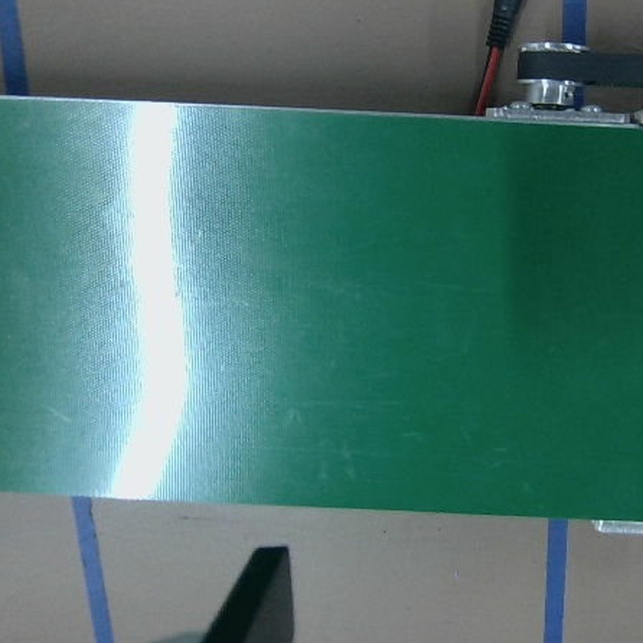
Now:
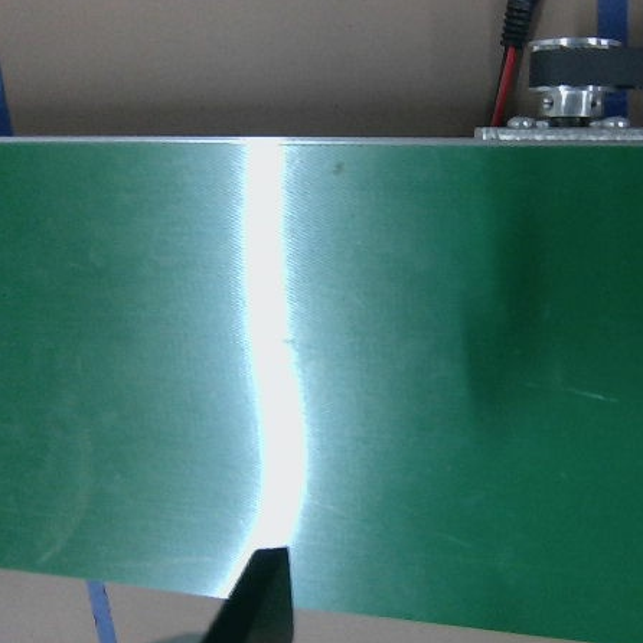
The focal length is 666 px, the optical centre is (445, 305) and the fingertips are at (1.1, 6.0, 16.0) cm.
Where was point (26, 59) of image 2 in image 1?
[49, 31]
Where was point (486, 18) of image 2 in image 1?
[473, 22]
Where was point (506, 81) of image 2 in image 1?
[490, 74]
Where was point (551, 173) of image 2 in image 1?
[547, 145]
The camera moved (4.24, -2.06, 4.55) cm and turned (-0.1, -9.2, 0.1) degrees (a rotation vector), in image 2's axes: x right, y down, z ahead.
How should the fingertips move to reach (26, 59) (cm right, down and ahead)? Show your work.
In image 1: (49, 31)
Lens distortion: small
Corrected for the turn = (49, 31) rotated by (0.1, 9.2, -0.1) degrees = (182, 51)
Shift in x = 182 - 26 = 156 px
Pixels from centre = 182 - 445 = -263 px
Depth = (focal length * move right - pixels from centre * move ahead) / shift = (666 * 4.24 - (-263) * 4.55) / 156 = (2823.84 - (-1196.65)) / 156 = 4020.49 / 156 = 25.8 cm
Right of the camera = (x - centre x) * depth / focal length = (26 - 445) * 25.8 / 666 = -16.2 cm
Down from the camera = (y - centre y) * depth / focal length = (59 - 305) * 25.8 / 666 = -9.5 cm
From the fingertips = (right, down, depth) - fingertips = (-16.2, -9.5, 25.8) - (1.1, 6.0, 16.0) = (-17.3, -15.5, 9.8) cm
Between the fingers? no
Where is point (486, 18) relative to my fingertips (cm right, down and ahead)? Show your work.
In image 1: (473, 22)
Lens distortion: small
Corrected for the turn = (473, 22) rotated by (0.1, 9.2, -0.1) degrees = (581, 15)
Shift in x = 581 - 486 = 95 px
Pixels from centre = 581 - 445 = 136 px
Depth = (focal length * move right - pixels from centre * move ahead) / shift = (666 * 4.24 - 136 * 4.55) / 95 = (2823.84 - 618.8) / 95 = 2205.04 / 95 = 23.2 cm
Right of the camera = (x - centre x) * depth / focal length = (486 - 445) * 23.2 / 666 = 1.4 cm
Down from the camera = (y - centre y) * depth / focal length = (18 - 305) * 23.2 / 666 = -10.0 cm
From the fingertips = (right, down, depth) - fingertips = (1.4, -10.0, 23.2) - (1.1, 6.0, 16.0) = (0.3, -16.0, 7.2) cm
Between the fingers? no
